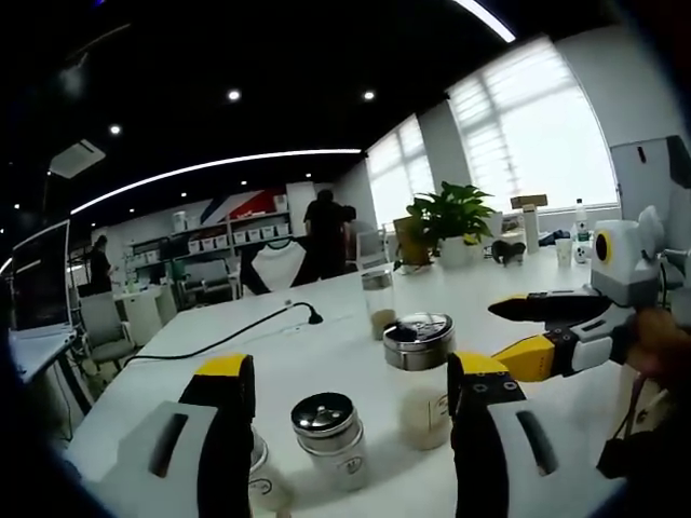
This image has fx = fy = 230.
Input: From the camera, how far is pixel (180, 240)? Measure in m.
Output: about 2.91 m
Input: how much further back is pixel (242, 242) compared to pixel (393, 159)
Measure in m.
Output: about 0.93 m
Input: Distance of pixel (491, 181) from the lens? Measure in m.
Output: about 2.11 m
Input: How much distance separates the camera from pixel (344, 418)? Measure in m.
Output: about 0.11 m
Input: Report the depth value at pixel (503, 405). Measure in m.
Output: about 0.05 m
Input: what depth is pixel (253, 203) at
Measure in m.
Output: about 4.85 m
